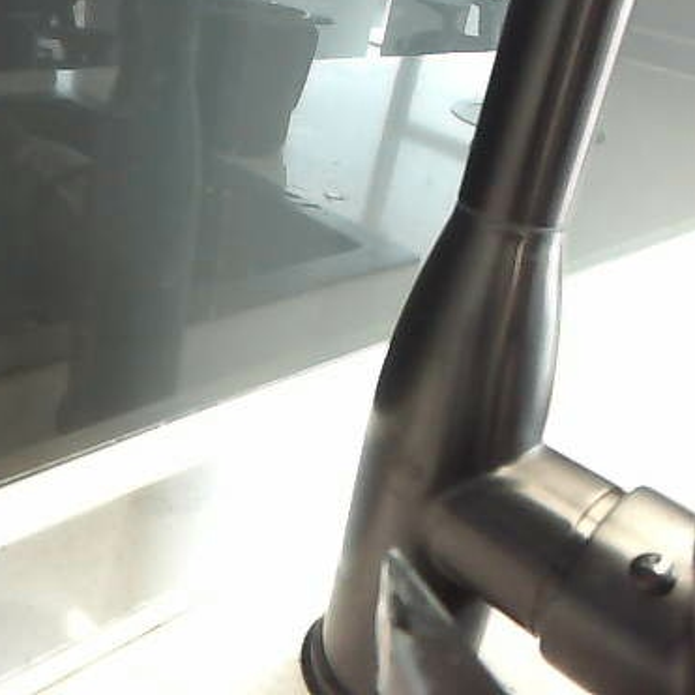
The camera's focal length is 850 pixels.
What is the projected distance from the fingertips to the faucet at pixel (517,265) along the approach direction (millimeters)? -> 92 millimeters
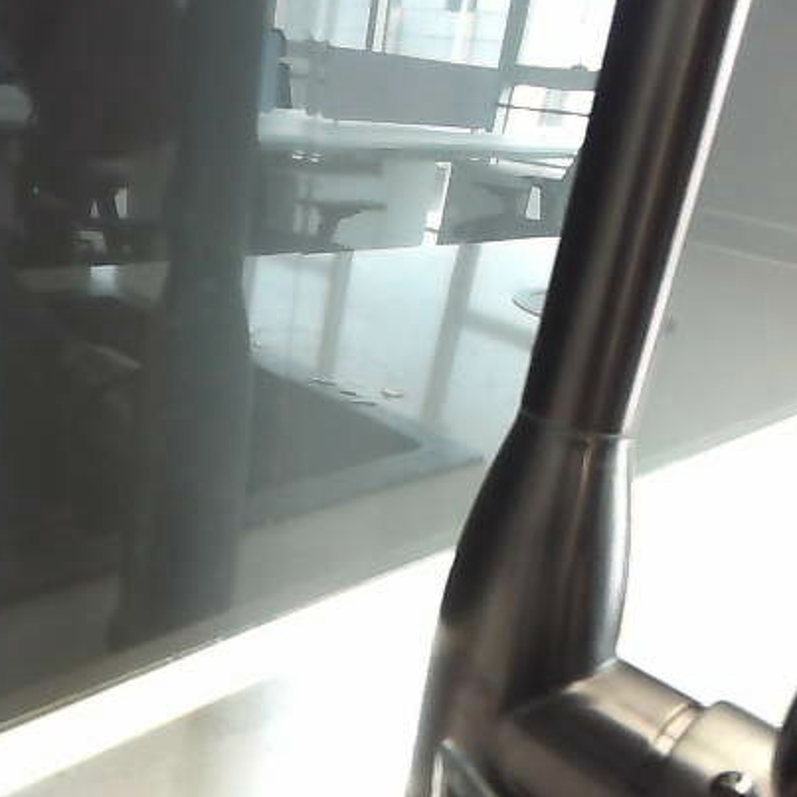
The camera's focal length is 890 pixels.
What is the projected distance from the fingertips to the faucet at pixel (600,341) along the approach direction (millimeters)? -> 99 millimeters
